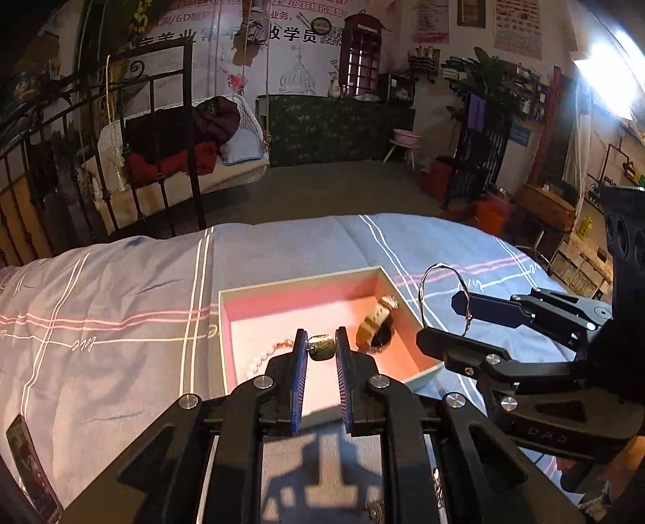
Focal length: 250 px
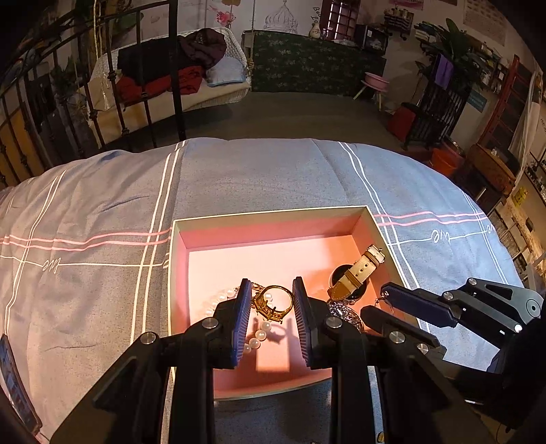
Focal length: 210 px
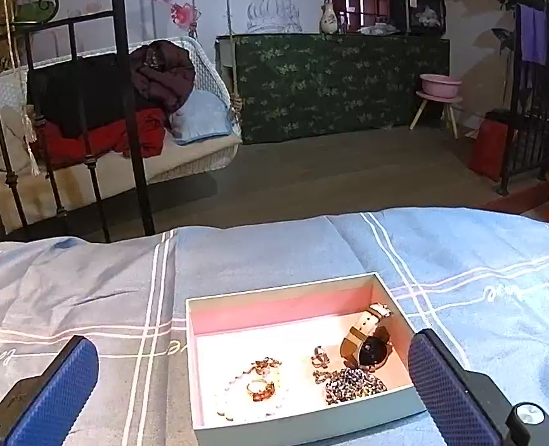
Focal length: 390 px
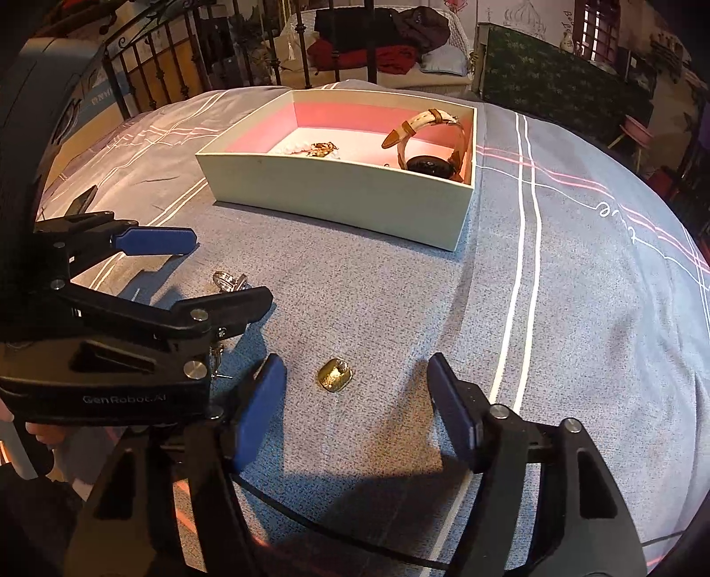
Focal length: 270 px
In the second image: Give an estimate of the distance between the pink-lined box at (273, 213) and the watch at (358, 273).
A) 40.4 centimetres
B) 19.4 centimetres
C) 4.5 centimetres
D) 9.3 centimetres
D
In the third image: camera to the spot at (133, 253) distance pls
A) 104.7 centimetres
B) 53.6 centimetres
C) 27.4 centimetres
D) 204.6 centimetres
B
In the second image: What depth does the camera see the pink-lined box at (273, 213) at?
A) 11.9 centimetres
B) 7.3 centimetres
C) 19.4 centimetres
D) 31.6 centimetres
C
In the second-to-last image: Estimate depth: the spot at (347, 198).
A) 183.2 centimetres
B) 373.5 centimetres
A
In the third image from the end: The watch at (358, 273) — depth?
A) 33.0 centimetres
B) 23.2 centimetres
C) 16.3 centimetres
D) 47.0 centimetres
C
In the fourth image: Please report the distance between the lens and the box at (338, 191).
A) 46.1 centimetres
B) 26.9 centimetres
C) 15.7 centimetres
C
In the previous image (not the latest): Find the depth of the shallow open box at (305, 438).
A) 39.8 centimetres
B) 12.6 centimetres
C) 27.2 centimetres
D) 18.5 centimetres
C
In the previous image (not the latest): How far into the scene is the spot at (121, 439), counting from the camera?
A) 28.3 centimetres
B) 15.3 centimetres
A
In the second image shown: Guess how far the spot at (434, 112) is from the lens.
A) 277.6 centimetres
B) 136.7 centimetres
B
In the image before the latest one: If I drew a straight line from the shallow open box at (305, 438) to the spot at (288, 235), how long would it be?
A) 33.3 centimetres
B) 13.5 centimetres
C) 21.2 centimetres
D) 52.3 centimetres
A
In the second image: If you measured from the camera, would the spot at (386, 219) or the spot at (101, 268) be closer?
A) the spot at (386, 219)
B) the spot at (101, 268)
B
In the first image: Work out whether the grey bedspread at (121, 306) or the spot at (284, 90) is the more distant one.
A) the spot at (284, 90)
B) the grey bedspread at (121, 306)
A
